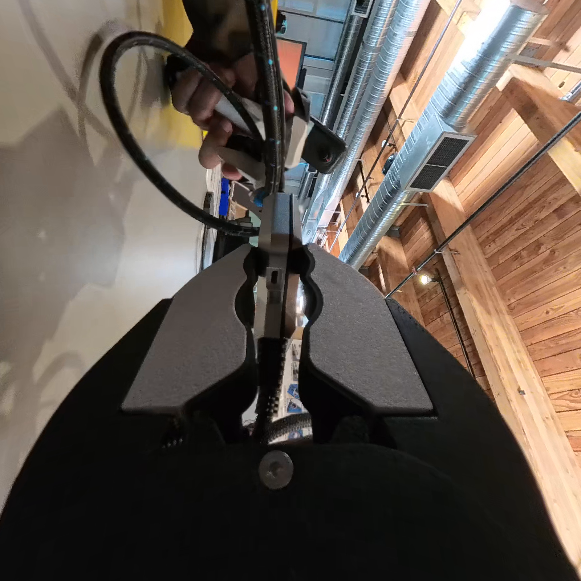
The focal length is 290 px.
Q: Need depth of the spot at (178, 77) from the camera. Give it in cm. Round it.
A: Approximately 23 centimeters.
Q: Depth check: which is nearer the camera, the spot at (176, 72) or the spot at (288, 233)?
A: The spot at (288, 233).
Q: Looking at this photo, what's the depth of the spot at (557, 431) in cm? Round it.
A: Approximately 238 centimeters.
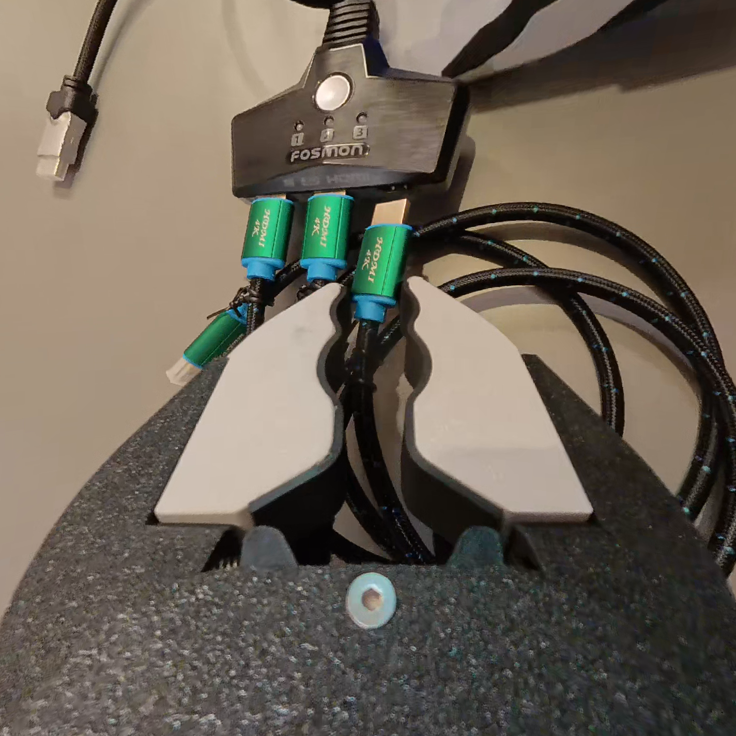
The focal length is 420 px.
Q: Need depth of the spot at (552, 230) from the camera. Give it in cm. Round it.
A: Approximately 15 centimeters.
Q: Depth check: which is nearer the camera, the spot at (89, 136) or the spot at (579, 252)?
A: The spot at (579, 252).
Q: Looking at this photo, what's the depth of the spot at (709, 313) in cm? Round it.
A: Approximately 14 centimeters.
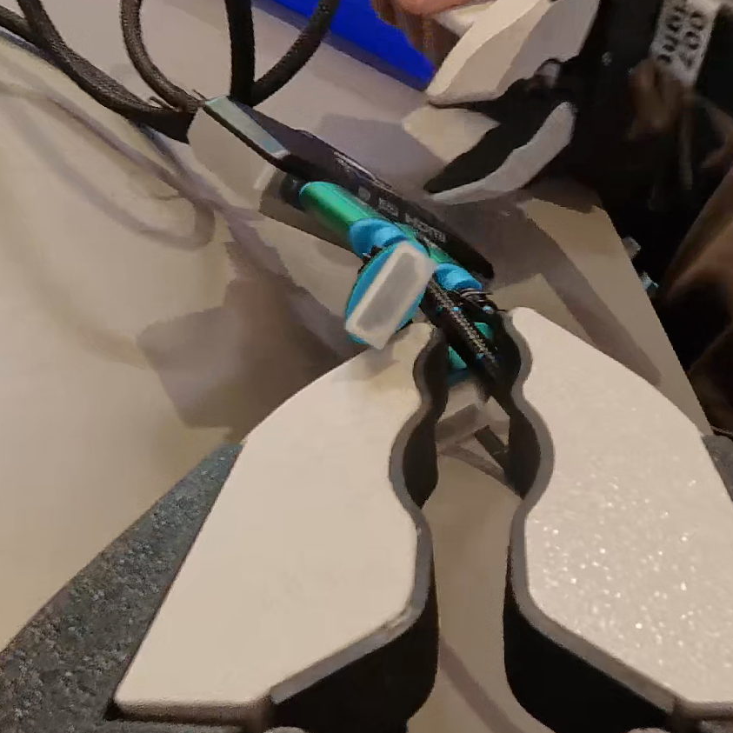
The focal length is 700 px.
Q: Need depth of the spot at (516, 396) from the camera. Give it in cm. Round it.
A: Approximately 10 centimeters.
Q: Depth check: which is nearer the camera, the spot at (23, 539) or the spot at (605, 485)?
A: The spot at (605, 485).
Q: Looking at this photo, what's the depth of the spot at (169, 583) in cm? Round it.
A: Approximately 8 centimeters.
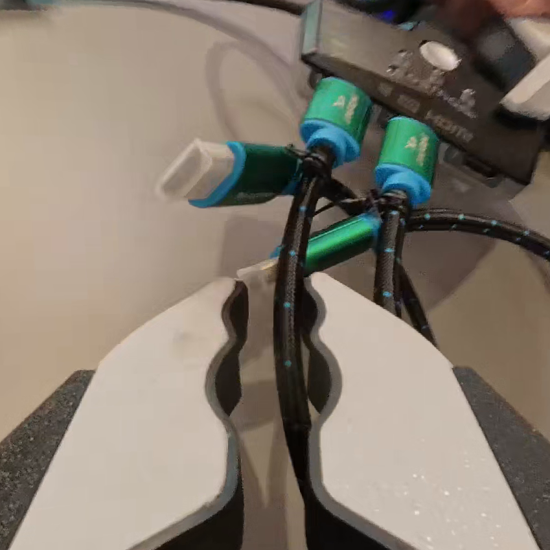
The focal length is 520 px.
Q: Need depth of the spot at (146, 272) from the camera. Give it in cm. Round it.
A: Approximately 21 centimeters.
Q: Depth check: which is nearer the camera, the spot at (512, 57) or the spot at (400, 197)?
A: The spot at (400, 197).
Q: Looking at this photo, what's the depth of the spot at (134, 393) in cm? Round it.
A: Approximately 9 centimeters.
